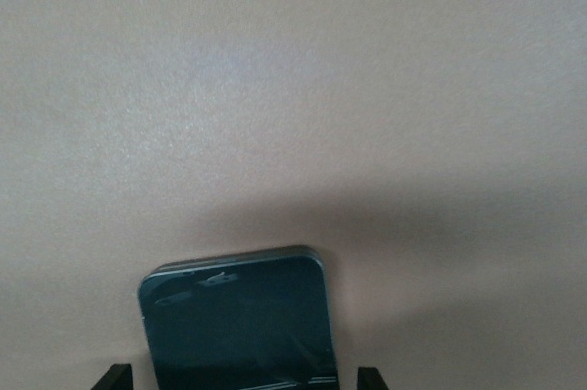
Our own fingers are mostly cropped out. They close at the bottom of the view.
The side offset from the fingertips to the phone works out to 0.003 m to the left.
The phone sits 0.152 m from the camera.
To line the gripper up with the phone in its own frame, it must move 0.022 m up.
